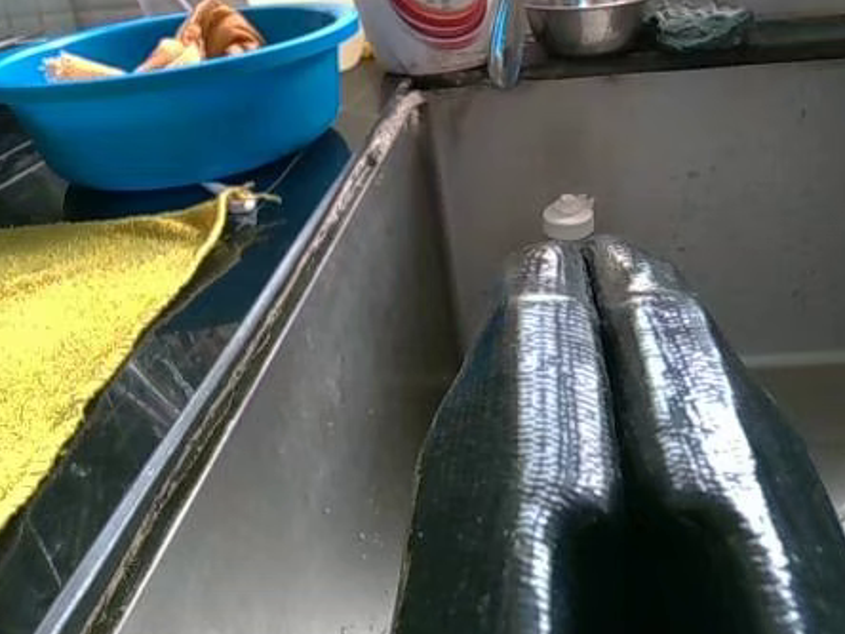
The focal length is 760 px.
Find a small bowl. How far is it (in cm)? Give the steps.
Location: (596, 19)
Endpoints: (531, 26), (643, 15)
Size in the image = sqrt((643 - 531)^2 + (26 - 15)^2) = 113 px
Actual size ≈ 6.7 cm
Distance from the camera = focal length * actual size / size in the image = 760 * 6.7 / 113 = 45.1 cm
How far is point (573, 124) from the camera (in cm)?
46.4
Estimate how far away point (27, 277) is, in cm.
24.6
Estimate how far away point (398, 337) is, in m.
0.37
